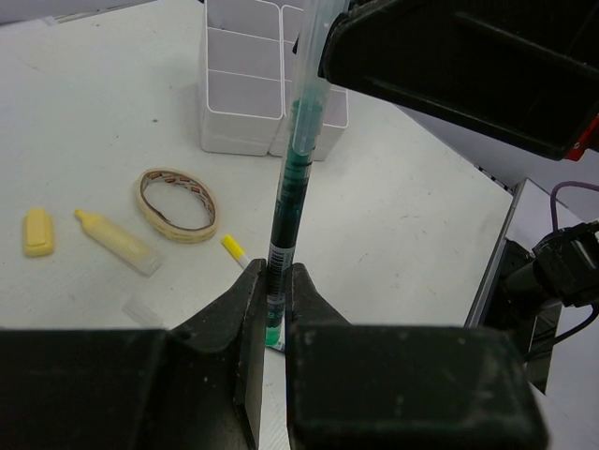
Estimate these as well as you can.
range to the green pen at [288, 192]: 12 cm
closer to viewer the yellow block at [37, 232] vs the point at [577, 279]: The yellow block at [37, 232]
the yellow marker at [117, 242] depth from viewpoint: 37 cm
